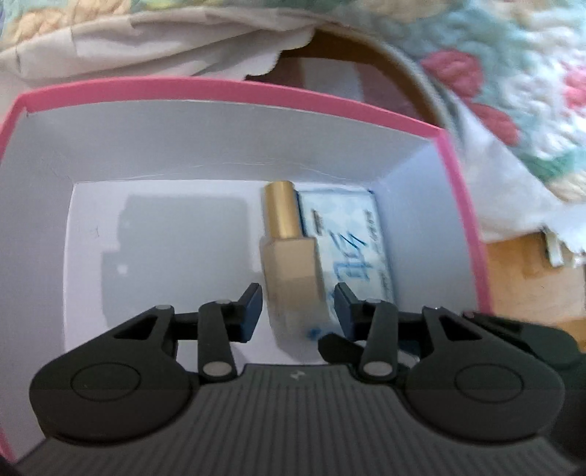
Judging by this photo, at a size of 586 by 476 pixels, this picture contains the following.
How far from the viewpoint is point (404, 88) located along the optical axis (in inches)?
6.82

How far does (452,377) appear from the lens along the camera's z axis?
0.051m

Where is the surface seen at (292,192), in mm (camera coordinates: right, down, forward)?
(-2, -27, 206)

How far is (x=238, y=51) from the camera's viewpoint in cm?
18.8

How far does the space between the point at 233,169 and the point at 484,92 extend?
191 millimetres

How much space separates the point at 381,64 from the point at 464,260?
0.152 m

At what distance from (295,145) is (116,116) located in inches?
4.54

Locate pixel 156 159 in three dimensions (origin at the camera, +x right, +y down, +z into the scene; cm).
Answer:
(-9.3, -4.7, 16.4)

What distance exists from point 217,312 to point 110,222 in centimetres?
14.0

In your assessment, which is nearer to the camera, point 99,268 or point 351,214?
point 99,268

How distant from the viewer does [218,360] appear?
0.209ft

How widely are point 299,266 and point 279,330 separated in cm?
4.9

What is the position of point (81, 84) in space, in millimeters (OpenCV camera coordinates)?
(-108, -73, 92)

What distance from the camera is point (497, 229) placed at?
9.91 inches

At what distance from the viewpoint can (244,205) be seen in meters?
0.209

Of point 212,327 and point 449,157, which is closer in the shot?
point 212,327

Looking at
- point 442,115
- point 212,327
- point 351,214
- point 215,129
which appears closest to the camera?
point 212,327

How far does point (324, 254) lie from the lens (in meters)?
0.205

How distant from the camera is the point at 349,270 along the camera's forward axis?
0.689 feet

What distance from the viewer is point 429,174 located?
18.8 centimetres

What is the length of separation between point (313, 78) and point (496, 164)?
0.601 ft

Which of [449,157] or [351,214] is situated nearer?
[449,157]

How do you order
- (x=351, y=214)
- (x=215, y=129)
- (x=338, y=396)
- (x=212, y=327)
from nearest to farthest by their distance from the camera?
(x=338, y=396), (x=212, y=327), (x=215, y=129), (x=351, y=214)
